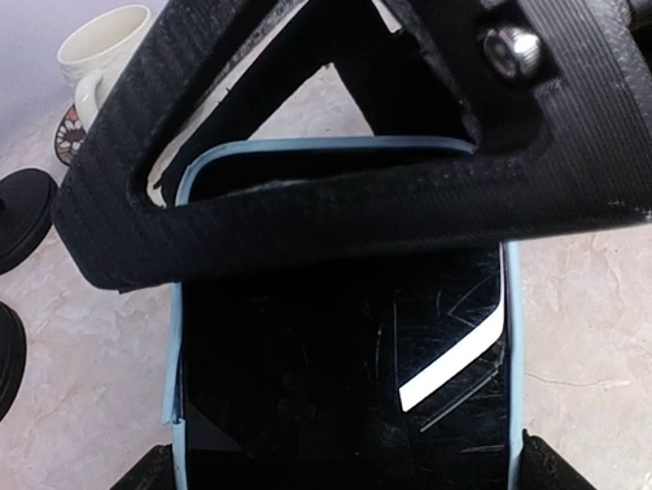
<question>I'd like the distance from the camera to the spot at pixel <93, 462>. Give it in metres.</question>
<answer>Somewhere near 0.221 m.</answer>
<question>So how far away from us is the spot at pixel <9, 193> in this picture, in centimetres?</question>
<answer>Roughly 34.3 cm from the viewpoint.</answer>
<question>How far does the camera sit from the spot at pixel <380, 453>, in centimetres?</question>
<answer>I'd estimate 8.5 cm.</answer>
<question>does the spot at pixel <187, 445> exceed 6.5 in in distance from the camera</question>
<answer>no</answer>
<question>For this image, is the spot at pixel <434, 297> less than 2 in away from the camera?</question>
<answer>no</answer>
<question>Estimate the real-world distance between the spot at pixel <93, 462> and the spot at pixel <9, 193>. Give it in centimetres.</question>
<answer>25.8 cm</answer>
